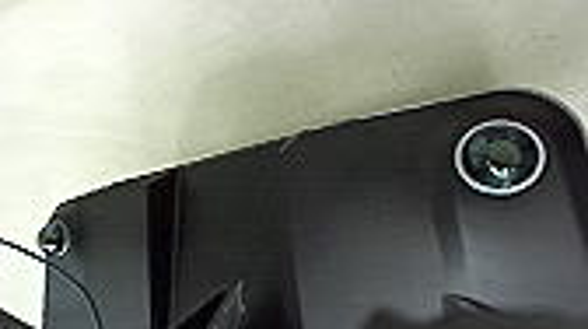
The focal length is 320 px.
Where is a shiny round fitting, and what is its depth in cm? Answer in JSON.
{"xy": [498, 155], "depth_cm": 21.9}
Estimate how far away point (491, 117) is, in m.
0.226
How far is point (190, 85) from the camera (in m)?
0.703
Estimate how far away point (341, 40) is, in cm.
56.6
